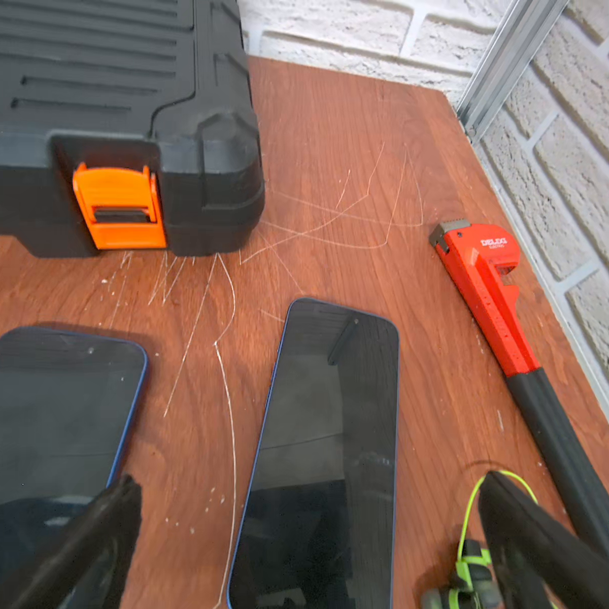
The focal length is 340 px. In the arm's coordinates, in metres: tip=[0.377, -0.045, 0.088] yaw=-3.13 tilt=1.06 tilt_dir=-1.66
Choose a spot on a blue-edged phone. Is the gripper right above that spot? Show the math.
Blue-edged phone: pixel (326, 421)
Where the gripper would land: (284, 511)
Error right in the picture ≈ 0.019 m
Error up in the picture ≈ 0.038 m
Picture right, in the arm's axes = (cos(yaw), sin(yaw)) = (cos(-3.13), sin(-3.13)) = (-1.000, -0.012)
Picture up, in the arm's axes = (-sin(yaw), cos(yaw)) = (0.012, -1.000)
Move = error right × picture right + error up × picture up = 0.019 × (-1.000, -0.012) + 0.038 × (0.012, -1.000) = (-0.019, -0.038) m
Goal = tip + move = (0.377, -0.045) + (-0.019, -0.038) = (0.358, -0.083) m
Distance to move = √((-0.019)² + (-0.038)²) = 0.042 m
Lined up (within 0.02 m)? 0.042 ≥ 0.02, so no
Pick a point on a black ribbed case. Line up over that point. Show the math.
Black ribbed case: pixel (53, 106)
Where the gripper would land: (284, 511)
Error right in the picture ≈ -0.118 m
Error up in the picture ≈ 0.135 m
Picture right, in the arm's axes = (cos(yaw), sin(yaw)) = (cos(-3.13), sin(-3.13)) = (-1.000, -0.012)
Picture up, in the arm's axes = (-sin(yaw), cos(yaw)) = (0.012, -1.000)
Move = error right × picture right + error up × picture up = -0.118 × (-1.000, -0.012) + 0.135 × (0.012, -1.000) = (0.120, -0.134) m
Goal = tip + move = (0.377, -0.045) + (0.120, -0.134) = (0.497, -0.179) m
Distance to move = √(0.120² + (-0.134)²) = 0.180 m
Lined up before moving (within 0.02 m)? 0.180 ≥ 0.02, so no
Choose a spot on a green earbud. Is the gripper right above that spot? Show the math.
Green earbud: pixel (468, 558)
Where the gripper would land: (284, 511)
Error right in the picture ≈ 0.089 m
Error up in the picture ≈ -0.016 m
Picture right, in the arm's axes = (cos(yaw), sin(yaw)) = (cos(-3.13), sin(-3.13)) = (-1.000, -0.012)
Picture up, in the arm's axes = (-sin(yaw), cos(yaw)) = (0.012, -1.000)
Move = error right × picture right + error up × picture up = 0.089 × (-1.000, -0.012) + (-0.016) × (0.012, -1.000) = (-0.089, 0.015) m
Goal = tip + move = (0.377, -0.045) + (-0.089, 0.015) = (0.288, -0.030) m
Distance to move = √((-0.089)² + 0.015²) = 0.090 m
Lined up (within 0.02 m)? 0.090 ≥ 0.02, so no
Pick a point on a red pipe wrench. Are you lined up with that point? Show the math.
Red pipe wrench: pixel (488, 284)
Where the gripper would land: (284, 511)
Error right in the picture ≈ 0.142 m
Error up in the picture ≈ 0.137 m
Picture right, in the arm's axes = (cos(yaw), sin(yaw)) = (cos(-3.13), sin(-3.13)) = (-1.000, -0.012)
Picture up, in the arm's axes = (-sin(yaw), cos(yaw)) = (0.012, -1.000)
Move = error right × picture right + error up × picture up = 0.142 × (-1.000, -0.012) + 0.137 × (0.012, -1.000) = (-0.140, -0.139) m
Goal = tip + move = (0.377, -0.045) + (-0.140, -0.139) = (0.237, -0.184) m
Distance to move = √((-0.140)² + (-0.139)²) = 0.197 m
Lined up (within 0.02 m)? 0.197 ≥ 0.02, so no
